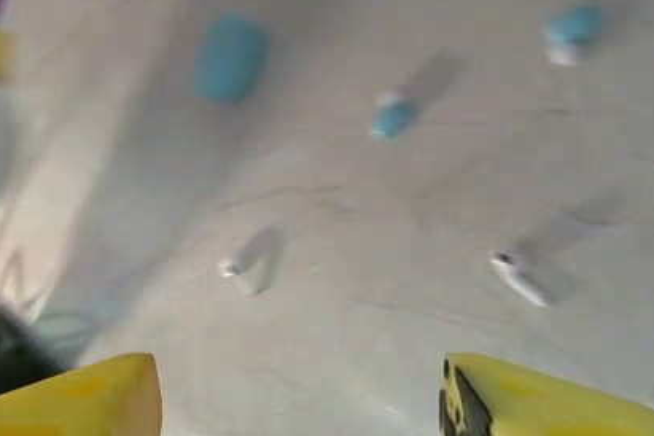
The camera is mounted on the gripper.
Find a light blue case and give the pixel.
[228, 58]
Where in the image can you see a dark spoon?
No dark spoon in view.
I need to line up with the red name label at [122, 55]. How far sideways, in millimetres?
Not in frame.
